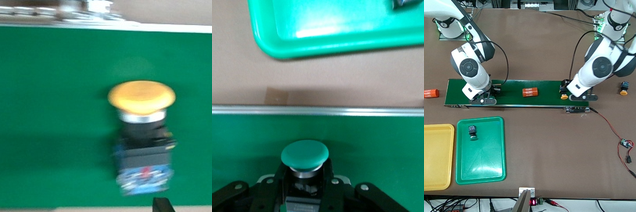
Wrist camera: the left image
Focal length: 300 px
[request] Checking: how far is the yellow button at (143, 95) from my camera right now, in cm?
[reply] About 20.6 centimeters.
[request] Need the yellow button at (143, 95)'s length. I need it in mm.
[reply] Around 48 millimeters, longest side.
